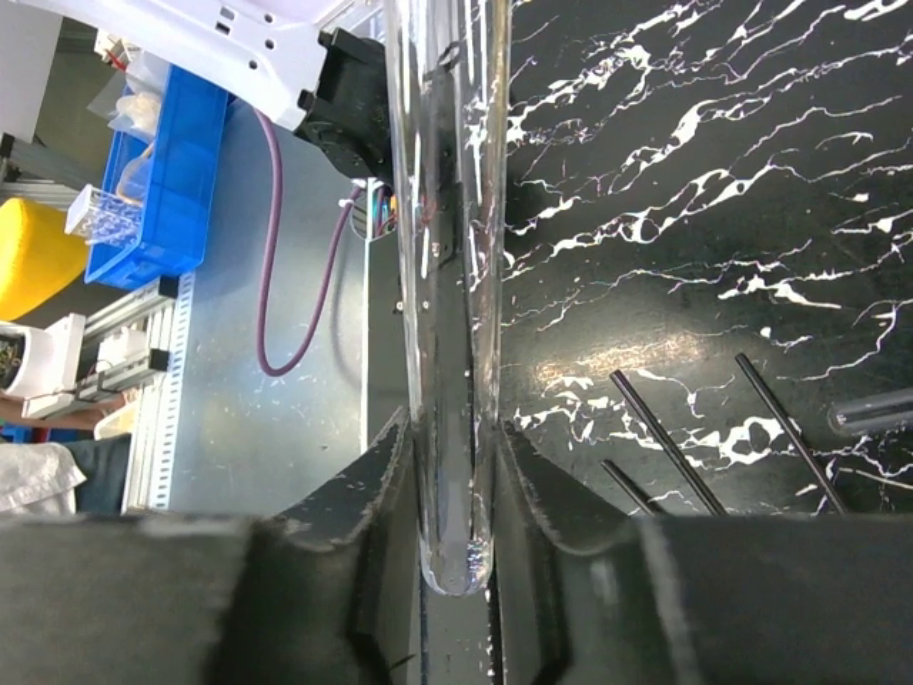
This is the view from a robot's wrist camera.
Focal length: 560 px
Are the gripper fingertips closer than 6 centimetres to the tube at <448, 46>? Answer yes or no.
no
